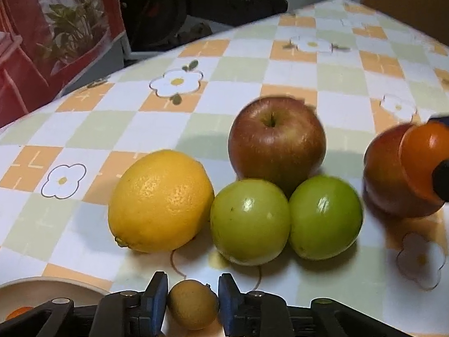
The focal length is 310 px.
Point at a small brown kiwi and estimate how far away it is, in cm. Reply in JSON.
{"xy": [193, 310], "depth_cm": 13.6}
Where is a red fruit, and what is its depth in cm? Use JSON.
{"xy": [387, 180], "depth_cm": 15.2}
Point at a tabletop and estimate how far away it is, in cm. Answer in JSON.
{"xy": [321, 64], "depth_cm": 28.7}
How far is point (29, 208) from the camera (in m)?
0.23
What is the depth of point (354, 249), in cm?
16.9
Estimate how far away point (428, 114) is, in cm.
22.6
